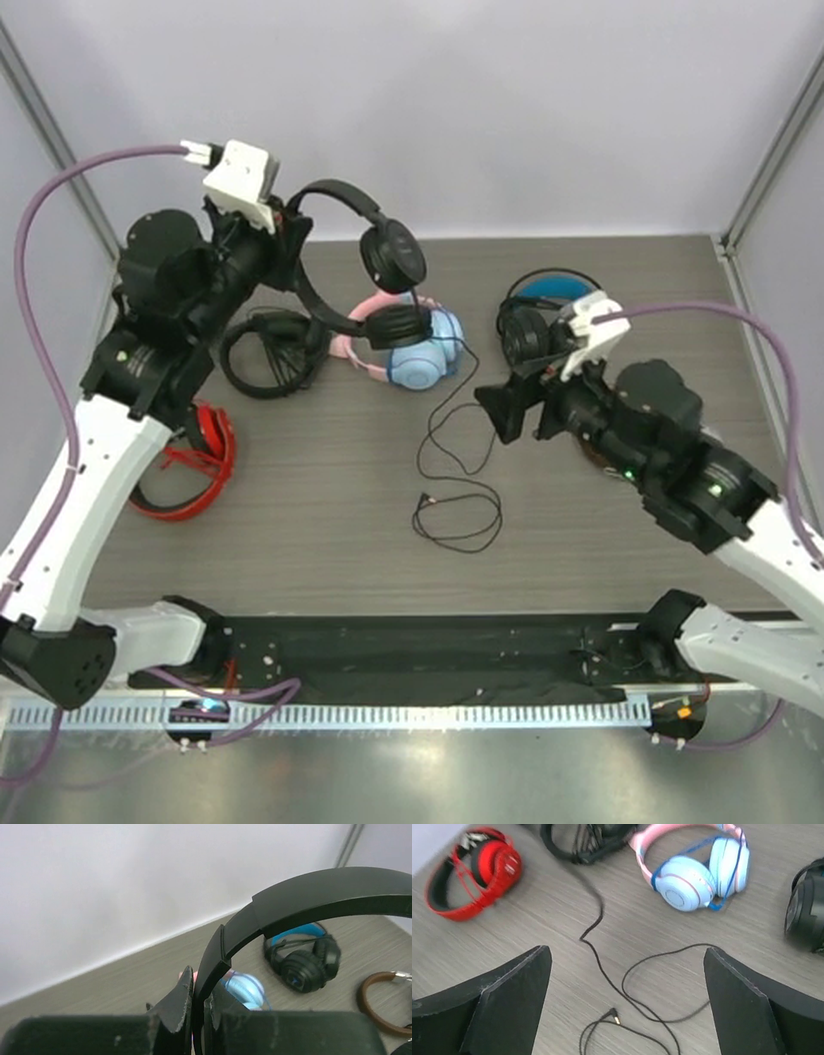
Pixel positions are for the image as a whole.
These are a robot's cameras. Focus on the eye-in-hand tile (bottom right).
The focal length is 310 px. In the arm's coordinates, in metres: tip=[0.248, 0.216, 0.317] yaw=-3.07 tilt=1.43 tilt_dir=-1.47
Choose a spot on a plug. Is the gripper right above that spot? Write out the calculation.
Plug: at (613, 1014)
Where the gripper would land: (675, 1051)
Error right in the picture ≈ -0.084 m
Error up in the picture ≈ 0.050 m
Picture right, in the arm's axes = (cos(yaw), sin(yaw)) = (cos(-3.07), sin(-3.07)) = (-0.997, -0.072)
Picture up, in the arm's axes = (-sin(yaw), cos(yaw)) = (0.072, -0.997)
Move = error right * picture right + error up * picture up = -0.084 * (-0.997, -0.072) + 0.050 * (0.072, -0.997) = (0.087, -0.044) m
Goal = tip + move = (0.248, 0.216) + (0.087, -0.044) = (0.335, 0.172) m
Distance to move = sqrt(0.087^2 + (-0.044)^2) = 0.097 m
Lined up (within 0.02 m)? 0.097 >= 0.02, so no
